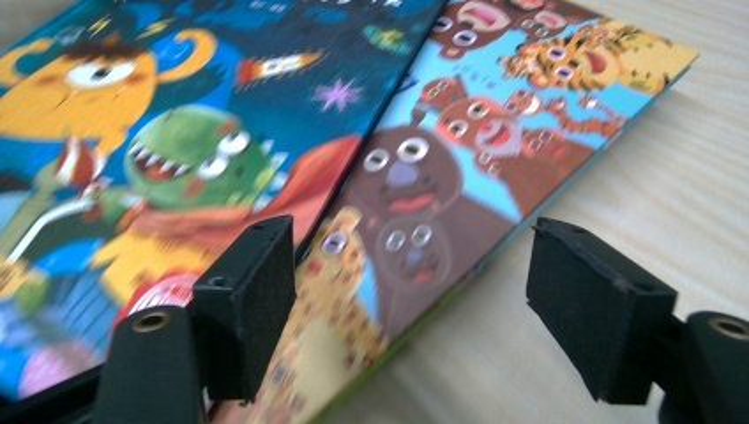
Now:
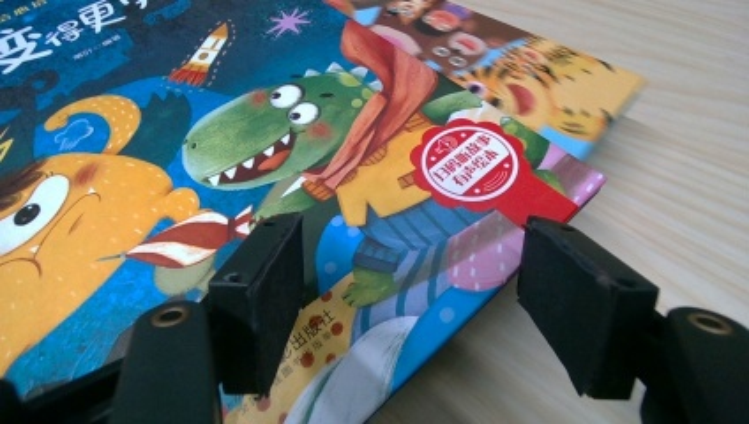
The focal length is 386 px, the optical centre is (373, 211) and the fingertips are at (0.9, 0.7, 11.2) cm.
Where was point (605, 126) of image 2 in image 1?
[662, 85]
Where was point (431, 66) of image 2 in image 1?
[516, 37]
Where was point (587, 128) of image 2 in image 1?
[648, 84]
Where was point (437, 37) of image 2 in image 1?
[525, 13]
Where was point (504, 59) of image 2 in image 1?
[580, 33]
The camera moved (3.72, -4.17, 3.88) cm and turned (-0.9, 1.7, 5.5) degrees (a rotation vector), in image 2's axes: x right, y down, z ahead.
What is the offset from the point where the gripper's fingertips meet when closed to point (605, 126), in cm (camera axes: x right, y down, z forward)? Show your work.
Match in image 1: (662, 85)
Lens distortion: small
Corrected for the turn = (662, 85) rotated by (0.9, -1.7, -5.5) degrees = (633, 55)
Parallax in y = 55 - 126 = -71 px
Pixels from centre = 55 - 211 = -156 px
Depth = (focal length * move down - pixels from centre * move ahead) / parallax = (386 * (-4.17) - (-156) * 3.88) / (-71) = (-1609.62 - (-605.28)) / (-71) = -1004.34 / (-71) = 14.1 cm
Right of the camera = (x - centre x) * depth / focal length = (605 - 373) * 14.1 / 386 = 8.5 cm
Down from the camera = (y - centre y) * depth / focal length = (126 - 211) * 14.1 / 386 = -3.1 cm
From the fingertips = (right, down, depth) - fingertips = (8.5, -3.1, 14.1) - (0.9, 0.7, 11.2) = (7.6, -3.8, 2.9) cm
Would closing now pinch that exact spot? no
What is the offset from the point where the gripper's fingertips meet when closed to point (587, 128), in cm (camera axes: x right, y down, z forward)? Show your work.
Match in image 1: (648, 84)
Lens distortion: small
Corrected for the turn = (648, 84) rotated by (0.9, -1.7, -5.5) degrees = (619, 55)
Parallax in y = 55 - 128 = -73 px
Pixels from centre = 55 - 211 = -156 px
Depth = (focal length * move down - pixels from centre * move ahead) / parallax = (386 * (-4.17) - (-156) * 3.88) / (-73) = (-1609.62 - (-605.28)) / (-73) = -1004.34 / (-73) = 13.8 cm
Right of the camera = (x - centre x) * depth / focal length = (587 - 373) * 13.8 / 386 = 7.7 cm
Down from the camera = (y - centre y) * depth / focal length = (128 - 211) * 13.8 / 386 = -3.0 cm
From the fingertips = (right, down, depth) - fingertips = (7.7, -3.0, 13.8) - (0.9, 0.7, 11.2) = (6.8, -3.7, 2.6) cm
Would closing now pinch that exact spot? no
